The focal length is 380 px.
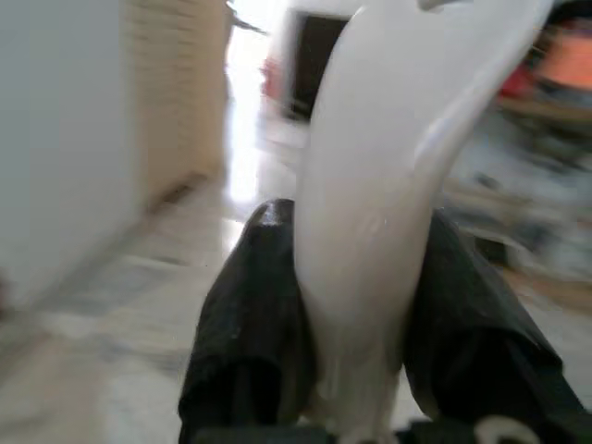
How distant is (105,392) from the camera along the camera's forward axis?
88.2cm

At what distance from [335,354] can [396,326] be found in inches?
0.45

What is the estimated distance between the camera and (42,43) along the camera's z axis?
890 millimetres

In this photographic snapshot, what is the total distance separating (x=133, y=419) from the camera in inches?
33.30

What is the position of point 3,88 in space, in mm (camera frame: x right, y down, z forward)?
(-658, -287, 839)

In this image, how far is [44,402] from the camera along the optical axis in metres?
0.849

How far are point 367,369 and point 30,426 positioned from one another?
1043 mm

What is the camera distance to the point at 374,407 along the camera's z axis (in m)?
0.067

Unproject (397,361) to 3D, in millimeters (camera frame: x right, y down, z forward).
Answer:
(18, 26, 66)

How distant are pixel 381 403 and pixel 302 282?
28mm

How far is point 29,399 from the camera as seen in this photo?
0.852 metres

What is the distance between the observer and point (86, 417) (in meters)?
0.837

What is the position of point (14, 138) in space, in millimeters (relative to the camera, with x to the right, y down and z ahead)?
(-664, -184, 877)

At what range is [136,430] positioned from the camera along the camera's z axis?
2.718ft

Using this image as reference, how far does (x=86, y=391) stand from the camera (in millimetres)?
878

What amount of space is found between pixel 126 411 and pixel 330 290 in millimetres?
994
